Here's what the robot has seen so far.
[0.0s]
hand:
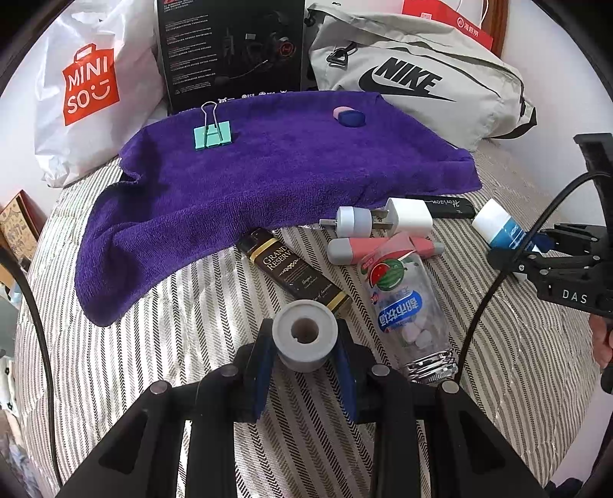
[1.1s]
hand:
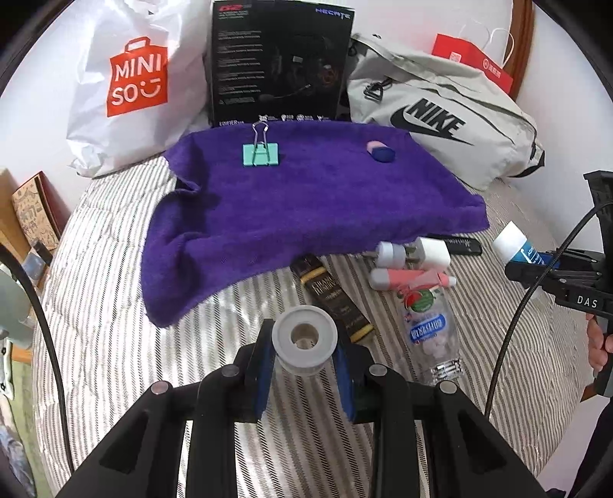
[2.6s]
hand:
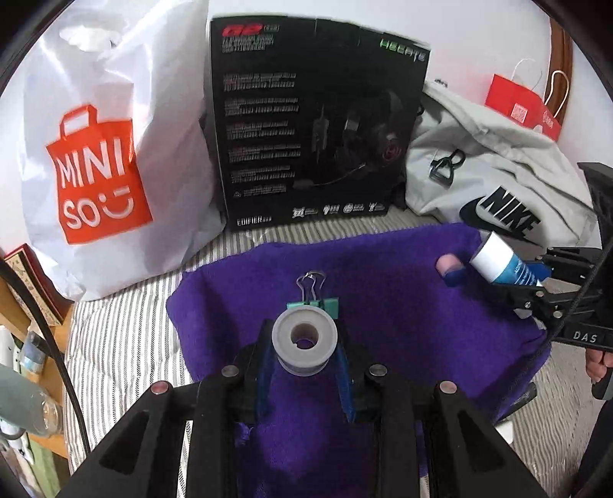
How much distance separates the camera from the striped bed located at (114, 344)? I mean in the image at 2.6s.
6.6 in
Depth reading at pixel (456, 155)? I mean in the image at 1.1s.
11.6 in
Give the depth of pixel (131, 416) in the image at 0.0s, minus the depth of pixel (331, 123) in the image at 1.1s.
-9.8 in
